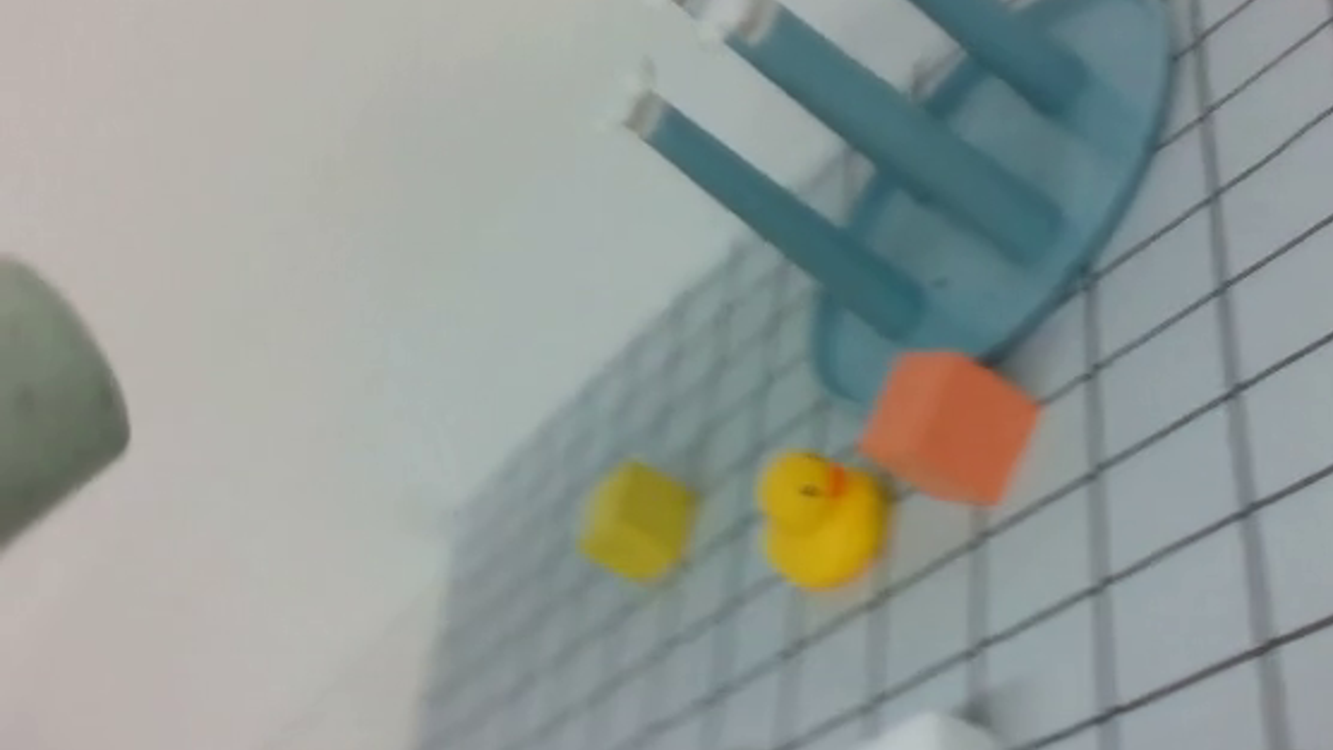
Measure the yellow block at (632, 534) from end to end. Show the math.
True size ≈ 4.8 cm
Endpoints: (620, 573), (655, 468)
Apparent size = √((655 − 620)² + (573 − 468)²) = 111 px
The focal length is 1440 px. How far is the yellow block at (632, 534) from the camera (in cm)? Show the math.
Distance from the camera = focal length × true size / apparent size = 1440 × 4.8 / 111 = 62.3 cm
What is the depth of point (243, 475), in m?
0.963
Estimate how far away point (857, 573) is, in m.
0.476
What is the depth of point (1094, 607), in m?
0.377
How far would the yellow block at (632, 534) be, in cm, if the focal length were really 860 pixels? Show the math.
Distance from the camera = focal length × true size / apparent size = 860 × 4.8 / 111 = 37.2 cm
